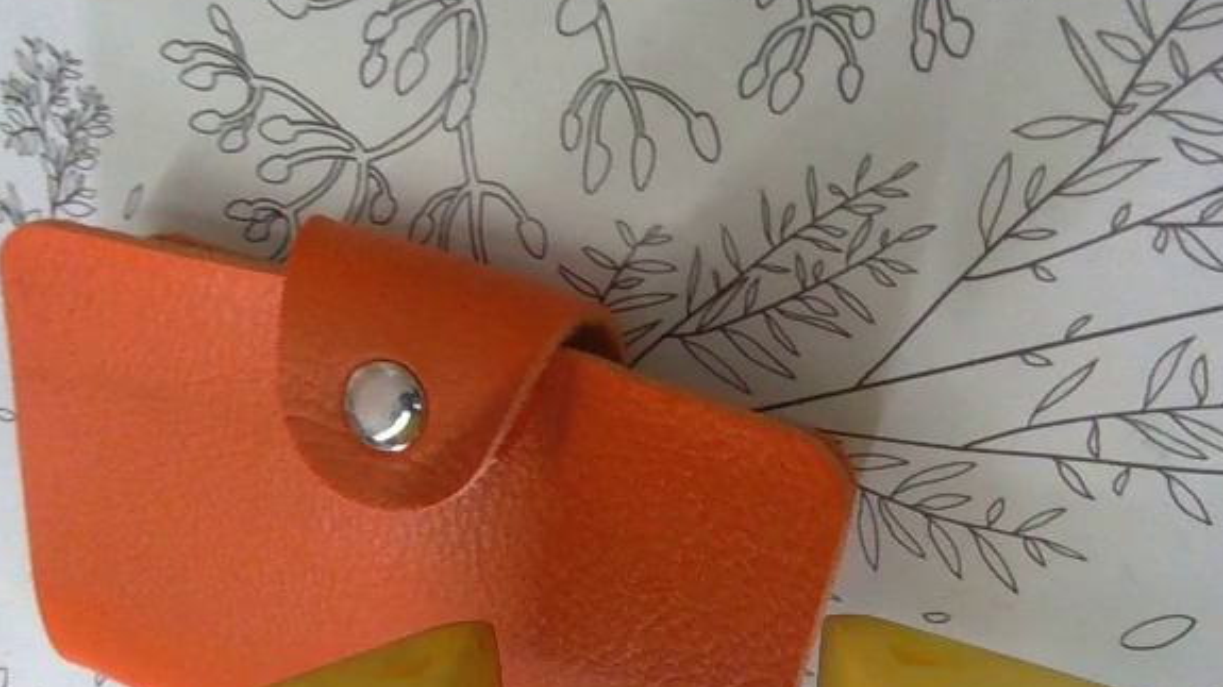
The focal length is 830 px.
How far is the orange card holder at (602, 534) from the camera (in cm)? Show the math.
Physical span: about 10.1 cm
Edges: (17, 399), (807, 658)
Apparent span = sqrt((807 - 17)^2 + (658 - 399)^2) = 831 px
Distance from the camera = focal length * physical span / apparent span = 830 * 10.1 / 831 = 10.1 cm
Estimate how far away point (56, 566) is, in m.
0.111
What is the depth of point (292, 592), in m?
0.104
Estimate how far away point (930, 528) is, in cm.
9.7
